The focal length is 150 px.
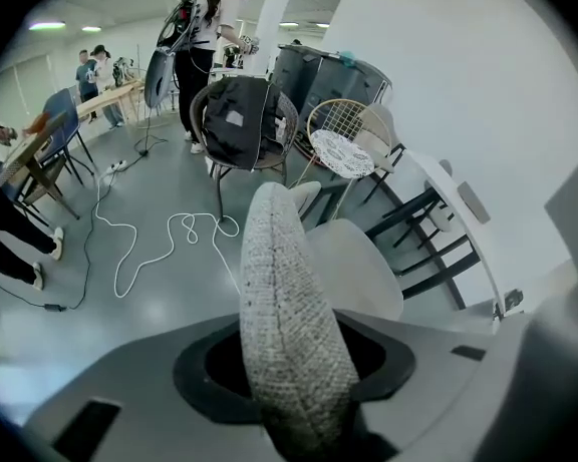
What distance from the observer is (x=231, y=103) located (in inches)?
25.25

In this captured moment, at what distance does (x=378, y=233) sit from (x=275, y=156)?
696mm

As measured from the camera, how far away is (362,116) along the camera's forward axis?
102.0 centimetres

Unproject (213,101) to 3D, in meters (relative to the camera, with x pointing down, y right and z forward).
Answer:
(-0.635, -0.374, 0.567)

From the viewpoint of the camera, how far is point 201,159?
3.775 ft

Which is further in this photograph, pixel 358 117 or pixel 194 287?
pixel 358 117

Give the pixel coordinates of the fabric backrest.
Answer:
[285, 305]

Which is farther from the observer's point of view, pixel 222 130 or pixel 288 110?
pixel 288 110

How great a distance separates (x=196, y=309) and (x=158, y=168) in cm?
115.5

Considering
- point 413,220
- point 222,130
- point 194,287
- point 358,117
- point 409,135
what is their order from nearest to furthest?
1. point 222,130
2. point 194,287
3. point 358,117
4. point 409,135
5. point 413,220

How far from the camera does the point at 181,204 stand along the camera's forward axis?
893 mm

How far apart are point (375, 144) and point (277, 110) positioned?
3.885 ft

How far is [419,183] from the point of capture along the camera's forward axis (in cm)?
133.3

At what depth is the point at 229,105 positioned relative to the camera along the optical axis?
2.085ft

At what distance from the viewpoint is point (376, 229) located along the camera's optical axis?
76.9cm

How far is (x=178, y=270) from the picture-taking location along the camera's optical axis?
2.304 feet

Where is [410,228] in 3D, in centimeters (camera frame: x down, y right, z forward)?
(-2.1, 107.7, 112.2)

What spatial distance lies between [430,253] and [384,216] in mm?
801
